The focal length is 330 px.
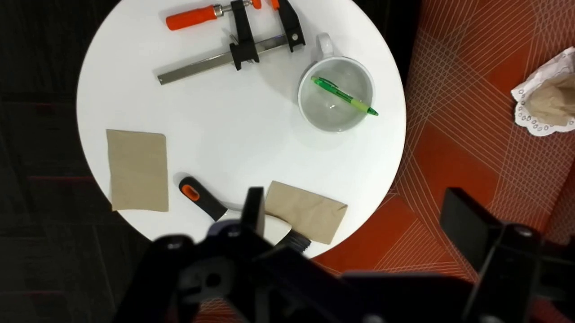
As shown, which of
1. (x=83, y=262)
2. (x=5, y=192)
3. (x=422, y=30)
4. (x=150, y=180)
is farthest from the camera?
(x=83, y=262)

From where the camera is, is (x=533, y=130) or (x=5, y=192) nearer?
(x=533, y=130)

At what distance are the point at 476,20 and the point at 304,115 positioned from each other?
64.2 cm

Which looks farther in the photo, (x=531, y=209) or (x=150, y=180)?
(x=531, y=209)

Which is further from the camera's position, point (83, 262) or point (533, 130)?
point (83, 262)

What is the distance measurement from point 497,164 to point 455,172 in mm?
128

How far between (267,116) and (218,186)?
6.94 inches

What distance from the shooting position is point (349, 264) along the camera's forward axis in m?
1.196

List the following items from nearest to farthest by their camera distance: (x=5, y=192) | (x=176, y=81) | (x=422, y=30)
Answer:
1. (x=176, y=81)
2. (x=422, y=30)
3. (x=5, y=192)

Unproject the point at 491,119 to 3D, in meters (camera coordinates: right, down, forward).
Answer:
(0.595, -0.130, 0.976)

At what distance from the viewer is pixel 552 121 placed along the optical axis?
0.935m

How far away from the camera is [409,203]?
1099mm

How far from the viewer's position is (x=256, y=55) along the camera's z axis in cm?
54.0

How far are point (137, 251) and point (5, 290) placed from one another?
0.672 m

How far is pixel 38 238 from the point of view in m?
1.446

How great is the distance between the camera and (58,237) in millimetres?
1450

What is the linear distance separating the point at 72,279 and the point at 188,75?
1.480 metres

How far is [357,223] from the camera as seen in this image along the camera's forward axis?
71.5 centimetres

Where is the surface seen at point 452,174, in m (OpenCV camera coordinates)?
(0.515, 0.038, 1.050)

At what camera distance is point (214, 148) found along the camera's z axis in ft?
2.051

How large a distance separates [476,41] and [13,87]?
1.527 m

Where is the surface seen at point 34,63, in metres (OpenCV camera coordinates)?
(-0.897, -0.351, 1.157)

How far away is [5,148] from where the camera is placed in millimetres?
1273
